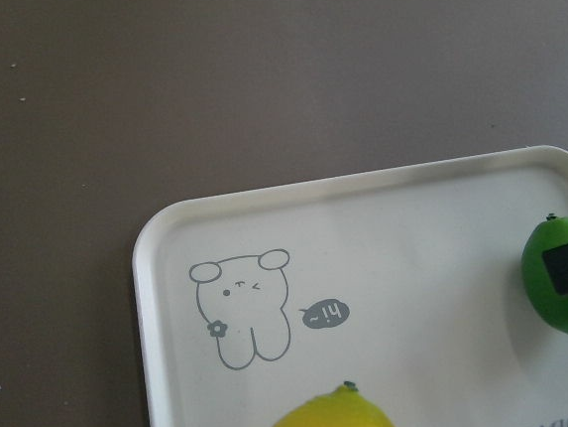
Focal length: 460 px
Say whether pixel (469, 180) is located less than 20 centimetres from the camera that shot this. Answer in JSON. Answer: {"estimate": false}
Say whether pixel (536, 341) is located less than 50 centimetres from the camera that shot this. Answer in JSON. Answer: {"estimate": true}
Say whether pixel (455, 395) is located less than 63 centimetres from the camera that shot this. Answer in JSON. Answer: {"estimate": true}
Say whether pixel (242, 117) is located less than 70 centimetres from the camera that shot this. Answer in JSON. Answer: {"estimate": true}
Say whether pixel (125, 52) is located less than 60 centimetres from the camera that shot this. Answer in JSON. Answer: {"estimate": true}
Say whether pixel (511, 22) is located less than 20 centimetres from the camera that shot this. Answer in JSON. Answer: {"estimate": false}
